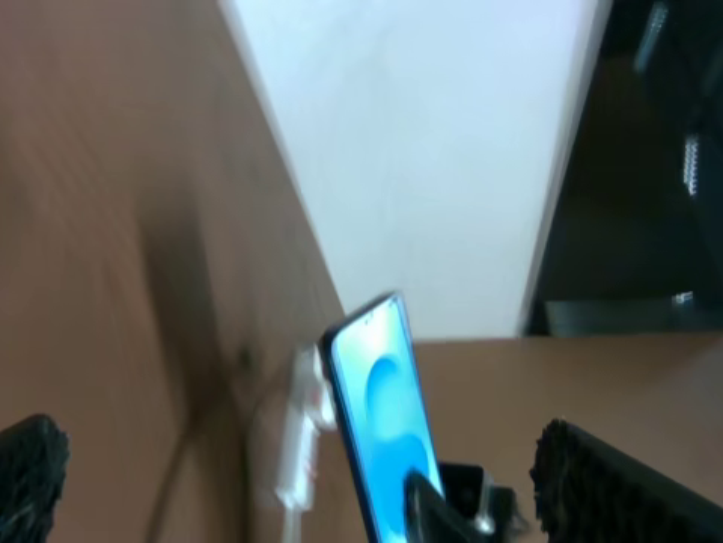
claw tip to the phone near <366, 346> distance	16.3 cm
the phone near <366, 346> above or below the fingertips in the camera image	above
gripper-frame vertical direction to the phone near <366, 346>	down
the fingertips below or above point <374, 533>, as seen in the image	above
